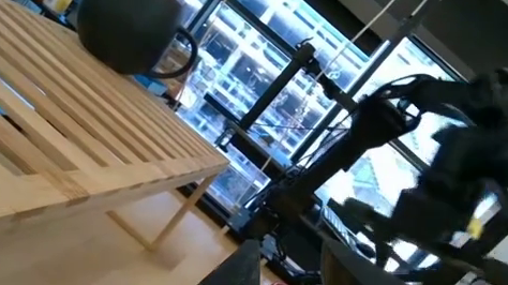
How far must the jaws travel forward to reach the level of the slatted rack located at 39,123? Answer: 8 cm.
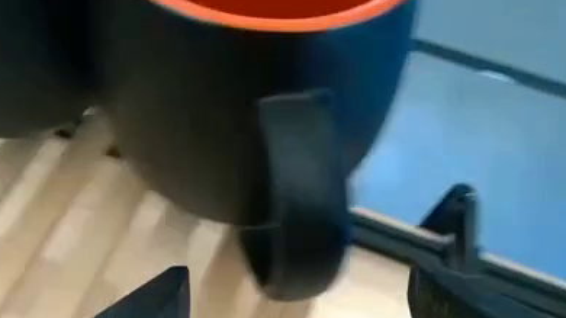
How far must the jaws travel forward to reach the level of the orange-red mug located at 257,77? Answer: 2 cm.
